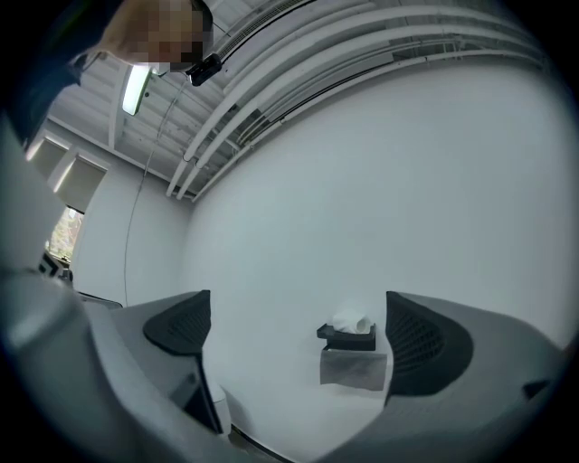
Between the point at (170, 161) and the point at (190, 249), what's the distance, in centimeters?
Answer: They're about 136 cm apart.
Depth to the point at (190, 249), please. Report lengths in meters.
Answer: I'd say 1.49 m.
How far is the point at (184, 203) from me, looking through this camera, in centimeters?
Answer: That's 190 cm.
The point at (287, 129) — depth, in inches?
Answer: That's 40 in.
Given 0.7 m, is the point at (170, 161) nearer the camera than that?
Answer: no
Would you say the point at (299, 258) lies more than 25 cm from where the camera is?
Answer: yes
